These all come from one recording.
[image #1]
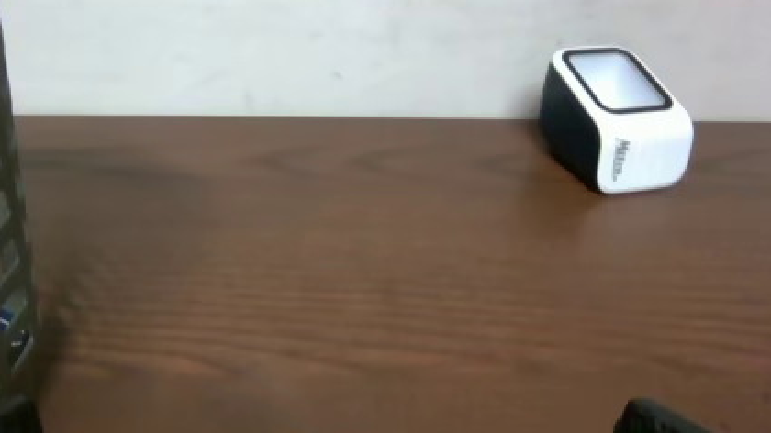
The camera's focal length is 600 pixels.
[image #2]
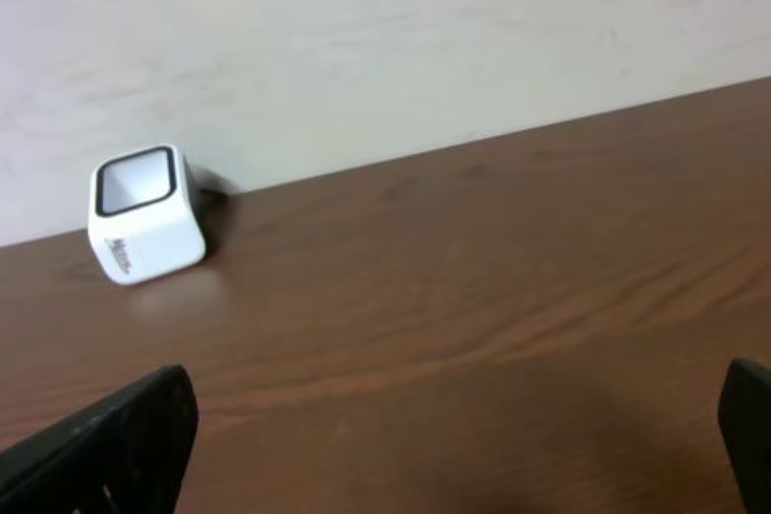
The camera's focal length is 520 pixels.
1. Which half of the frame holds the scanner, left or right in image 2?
left
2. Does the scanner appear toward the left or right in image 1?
right
